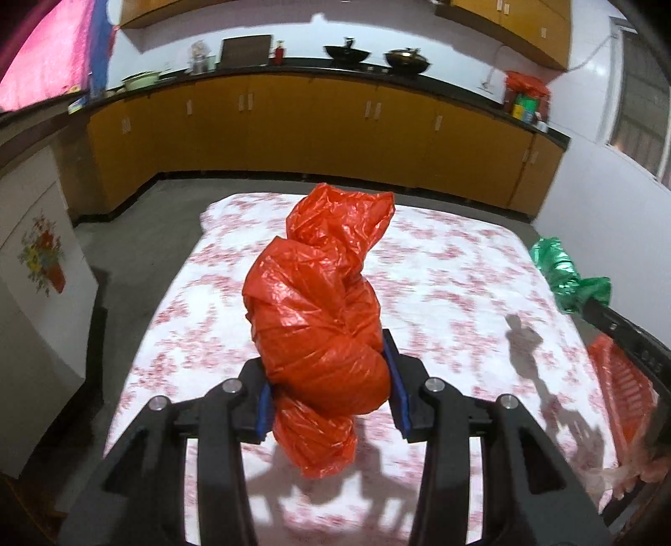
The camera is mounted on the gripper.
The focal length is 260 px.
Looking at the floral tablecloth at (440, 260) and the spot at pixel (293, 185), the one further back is the spot at pixel (293, 185).
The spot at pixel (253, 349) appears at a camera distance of 0.2 meters.
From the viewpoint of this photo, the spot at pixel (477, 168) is 1.5 meters away.
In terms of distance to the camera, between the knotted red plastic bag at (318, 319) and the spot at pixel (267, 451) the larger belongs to the spot at pixel (267, 451).
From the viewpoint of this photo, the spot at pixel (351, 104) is 1.2 meters away.
